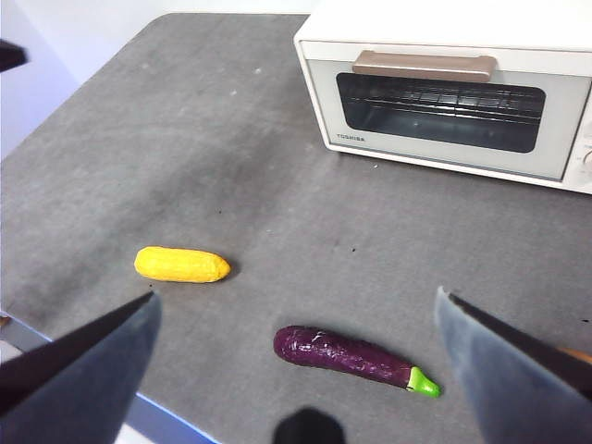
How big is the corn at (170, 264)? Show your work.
Physical size ≈ 12.5 cm
Edges: (135, 261), (229, 270)
Apparent size = √((229 - 135)² + (270 - 261)²) = 94 px
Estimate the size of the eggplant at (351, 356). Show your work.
Physical size ≈ 15.2 cm
Edges: (274, 338), (423, 374)
Apparent size = √((423 - 274)² + (374 - 338)²) = 153 px
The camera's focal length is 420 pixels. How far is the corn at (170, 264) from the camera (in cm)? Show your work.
Depth = focal length × physical size / apparent size = 420 × 12.5 / 94 = 55.9 cm
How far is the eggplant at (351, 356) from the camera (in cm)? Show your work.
Depth = focal length × physical size / apparent size = 420 × 15.2 / 153 = 41.7 cm
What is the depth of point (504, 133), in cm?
45.4
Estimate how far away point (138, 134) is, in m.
0.777
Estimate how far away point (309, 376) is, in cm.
44.1
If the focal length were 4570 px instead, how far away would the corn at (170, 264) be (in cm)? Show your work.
Depth = focal length × physical size / apparent size = 4570 × 12.5 / 94 = 607.7 cm
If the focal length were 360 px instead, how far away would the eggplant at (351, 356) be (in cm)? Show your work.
Depth = focal length × physical size / apparent size = 360 × 15.2 / 153 = 35.8 cm
